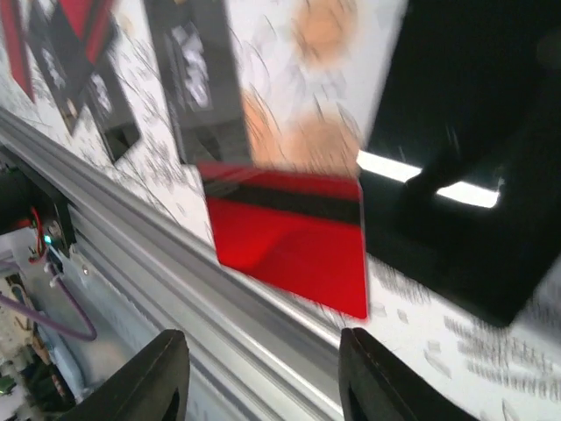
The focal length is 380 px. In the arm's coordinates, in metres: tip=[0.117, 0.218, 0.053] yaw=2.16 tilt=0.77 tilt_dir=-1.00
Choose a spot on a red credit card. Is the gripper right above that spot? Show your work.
Red credit card: at (286, 215)
Where the gripper would land: (370, 271)
Gap right in the image ≈ -0.037 m
Gap up in the image ≈ 0.009 m
Image right, in the arm's axes = (cos(yaw), sin(yaw)) = (cos(2.16), sin(2.16)) = (-0.556, 0.831)
Image up, in the arm's axes = (-sin(yaw), cos(yaw)) = (-0.831, -0.556)
Move = gap right · image right + gap up · image up = -0.037 · (-0.556, 0.831) + 0.009 · (-0.831, -0.556) = (0.013, -0.036) m
Goal = tip + move = (0.117, 0.218) + (0.013, -0.036) = (0.130, 0.182) m
Distance to move = √(0.013² + (-0.036)²) = 0.038 m
Lined up (within 0.02 m)? 0.038 ≥ 0.02, so no
